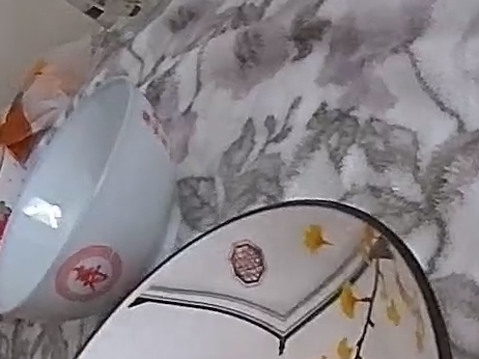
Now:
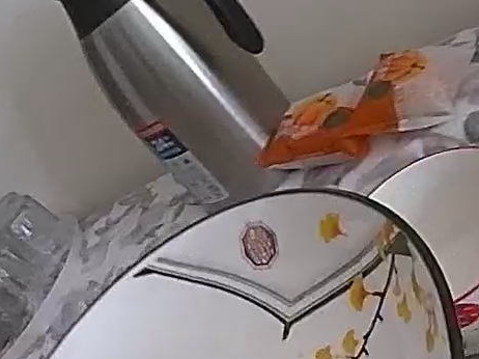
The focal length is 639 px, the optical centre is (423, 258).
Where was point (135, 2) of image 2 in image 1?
out of view
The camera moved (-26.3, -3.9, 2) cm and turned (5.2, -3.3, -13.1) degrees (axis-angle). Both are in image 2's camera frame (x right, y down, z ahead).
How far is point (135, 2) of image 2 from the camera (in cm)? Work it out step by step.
Same point in image 1: out of view, so can't triangulate
Depth: about 44.5 cm
